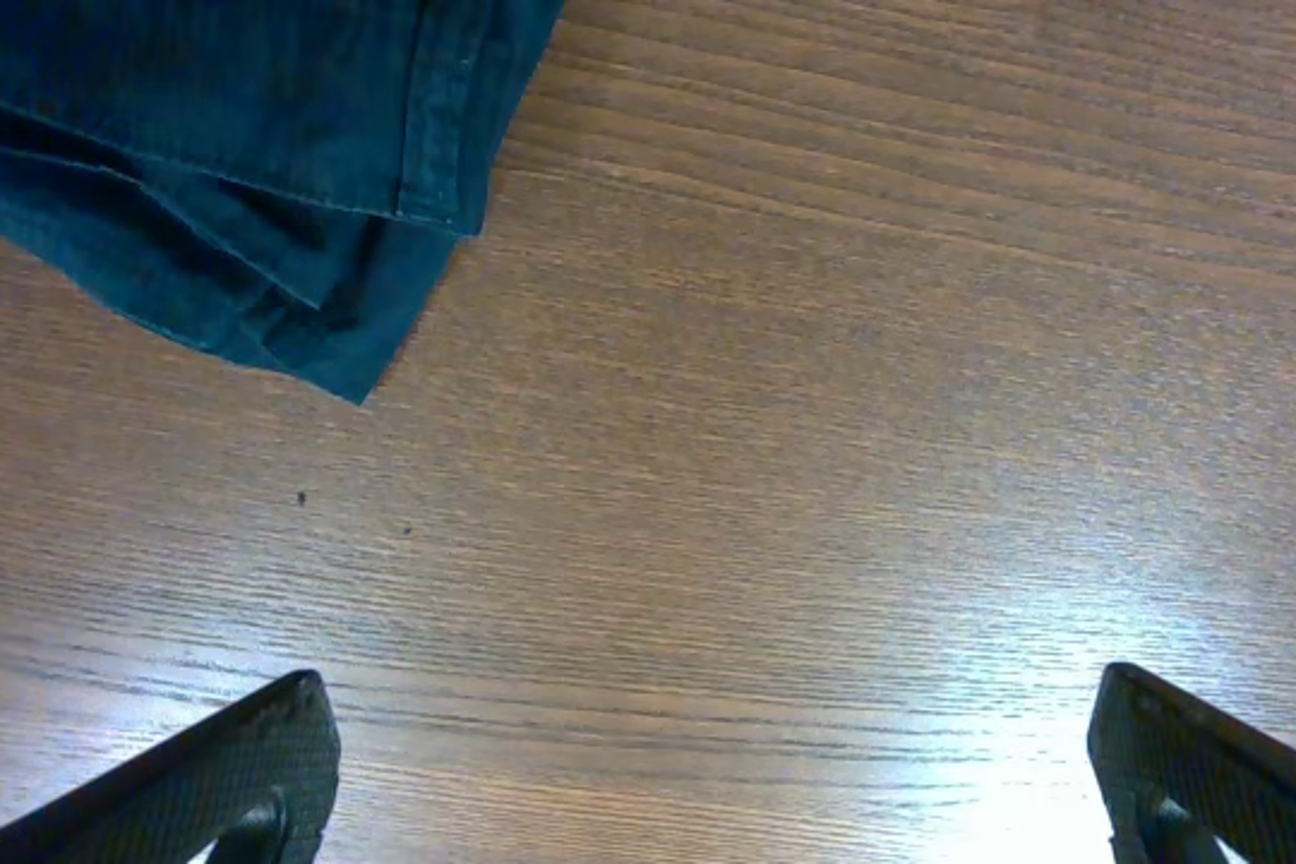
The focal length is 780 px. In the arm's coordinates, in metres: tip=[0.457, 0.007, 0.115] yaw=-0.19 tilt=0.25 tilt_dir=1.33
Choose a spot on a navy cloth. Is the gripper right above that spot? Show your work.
Navy cloth: at (229, 152)
Spot straight below the gripper: (710, 466)
Error right in the image ≈ -0.101 m
Error up in the image ≈ 0.075 m
Image right, in the arm's axes = (cos(yaw), sin(yaw)) = (cos(-0.19), sin(-0.19)) = (0.982, -0.189)
Image up, in the arm's axes = (-sin(yaw), cos(yaw)) = (0.189, 0.982)
Move = error right × image right + error up × image up = -0.101 × (0.982, -0.189) + 0.075 × (0.189, 0.982) = (-0.085, 0.093) m
Goal = tip + move = (0.457, 0.007) + (-0.085, 0.093) = (0.372, 0.100) m
Length of the move = √((-0.085)² + 0.093²) = 0.126 m
Lined up (within 0.02 m)? 0.126 ≥ 0.02, so no
